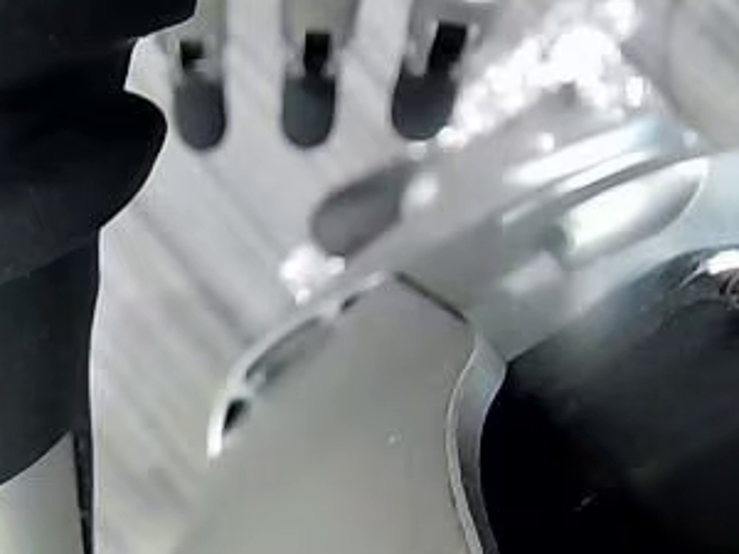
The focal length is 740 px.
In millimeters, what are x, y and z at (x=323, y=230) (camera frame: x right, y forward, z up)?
(-36, 596, 37)

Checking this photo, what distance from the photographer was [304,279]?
602mm

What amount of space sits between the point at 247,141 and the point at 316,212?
79 millimetres

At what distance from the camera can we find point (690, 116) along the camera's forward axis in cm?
60.2

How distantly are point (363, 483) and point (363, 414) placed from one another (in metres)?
0.024

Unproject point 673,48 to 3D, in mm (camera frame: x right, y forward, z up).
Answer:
(217, 594, 169)

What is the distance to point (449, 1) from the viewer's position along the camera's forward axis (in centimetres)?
13.4

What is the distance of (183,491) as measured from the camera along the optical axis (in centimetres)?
62.7

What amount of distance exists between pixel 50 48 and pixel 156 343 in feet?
1.892

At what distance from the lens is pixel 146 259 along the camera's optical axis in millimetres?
592

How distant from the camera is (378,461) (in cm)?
17.7

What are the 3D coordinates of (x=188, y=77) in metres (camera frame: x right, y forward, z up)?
(-0.035, 0.142, 0.040)

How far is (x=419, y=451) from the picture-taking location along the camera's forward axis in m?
0.173

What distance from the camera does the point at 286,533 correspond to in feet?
0.556

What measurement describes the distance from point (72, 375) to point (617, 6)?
0.587 meters

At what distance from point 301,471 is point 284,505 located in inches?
0.44

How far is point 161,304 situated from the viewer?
23.57 inches
